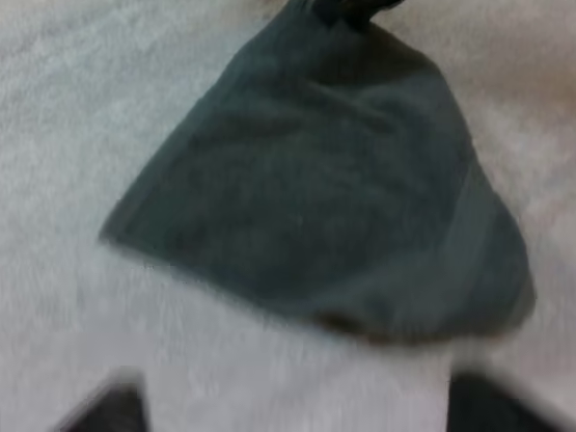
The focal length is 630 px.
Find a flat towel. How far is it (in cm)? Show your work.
Position in the image: (325, 204)
Opposite edges: (191, 111), (527, 258)
Size in the image = sqrt((527 - 191)^2 + (258 - 111)^2) = 367 px
Real size ≈ 23.2 cm
Depth = focal length * real size / size in the image = 630 * 23.2 / 367 = 39.8 cm
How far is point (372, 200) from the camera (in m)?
0.414
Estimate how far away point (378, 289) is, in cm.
36.5
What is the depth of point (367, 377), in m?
0.357
